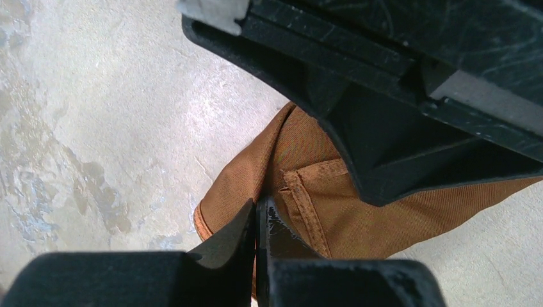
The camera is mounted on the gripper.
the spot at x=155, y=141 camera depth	0.174 m
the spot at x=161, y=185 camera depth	0.183 m
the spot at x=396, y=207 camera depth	0.141 m
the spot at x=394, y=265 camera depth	0.034 m
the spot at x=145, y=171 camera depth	0.183 m
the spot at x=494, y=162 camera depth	0.083 m
